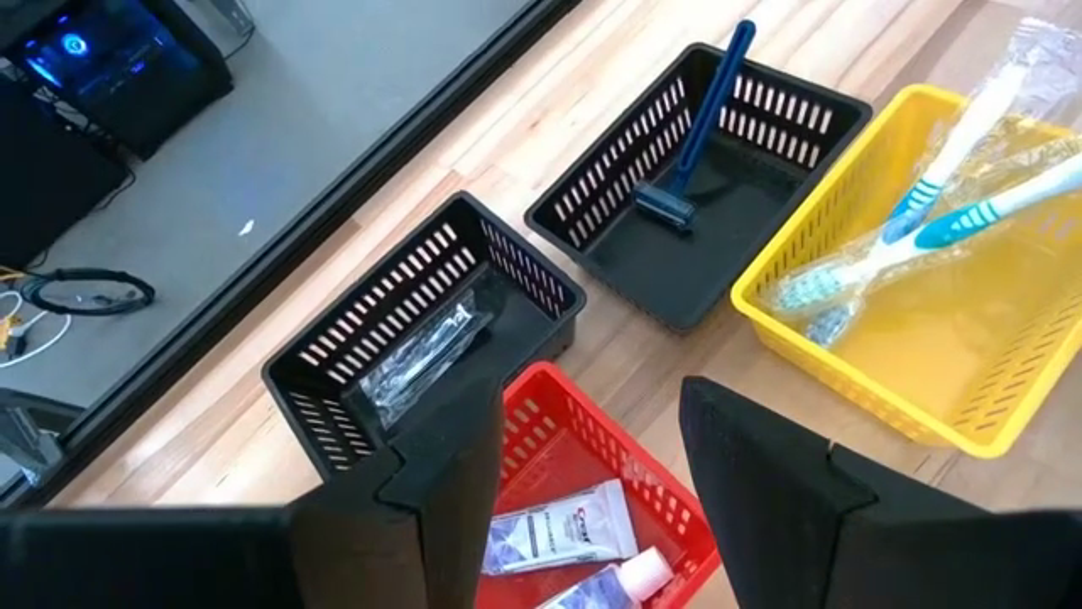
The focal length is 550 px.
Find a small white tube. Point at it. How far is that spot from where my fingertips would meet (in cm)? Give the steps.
Where the fingertips would meet: at (596, 406), depth ~ 11.0 cm
Small white tube: at (568, 532), depth ~ 26.3 cm
Ahead = object depth - fingertip depth = 26.3 - 11.0 = 15.3 cm
Right of the fingertips ~ 0.1 cm
Down from the fingertips ~ 8.7 cm
Straight-line distance = sqrt(ahead**2 + right**2 + down**2) = sqrt(15.3**2 + 0.1**2 + 8.7**2) = 17.6 cm
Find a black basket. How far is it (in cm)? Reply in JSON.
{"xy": [790, 124], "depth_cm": 31.3}
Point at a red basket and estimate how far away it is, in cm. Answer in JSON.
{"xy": [568, 449], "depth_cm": 29.1}
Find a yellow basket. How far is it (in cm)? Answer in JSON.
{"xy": [952, 361], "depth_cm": 26.2}
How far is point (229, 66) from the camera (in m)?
2.323
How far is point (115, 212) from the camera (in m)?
2.067
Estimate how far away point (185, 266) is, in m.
1.832
